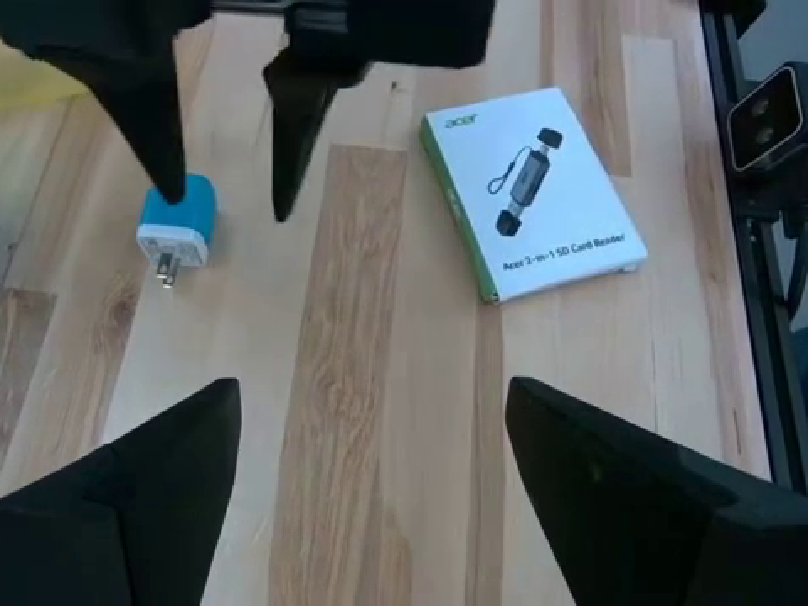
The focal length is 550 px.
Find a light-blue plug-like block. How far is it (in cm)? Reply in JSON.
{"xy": [177, 226], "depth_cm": 27.1}
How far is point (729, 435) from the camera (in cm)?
26.8
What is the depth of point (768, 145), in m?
0.296
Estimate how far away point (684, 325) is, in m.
0.289
